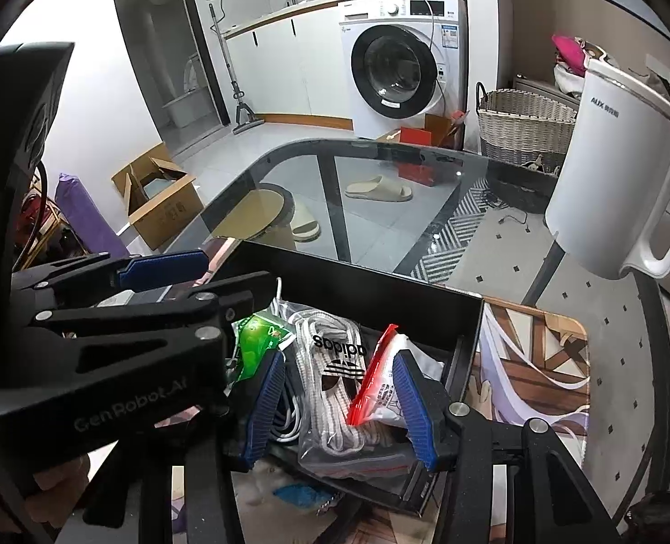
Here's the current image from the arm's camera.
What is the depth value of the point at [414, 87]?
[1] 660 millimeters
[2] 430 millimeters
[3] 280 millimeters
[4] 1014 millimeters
[4] 1014 millimeters
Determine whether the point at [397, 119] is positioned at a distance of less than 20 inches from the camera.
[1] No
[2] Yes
[1] No
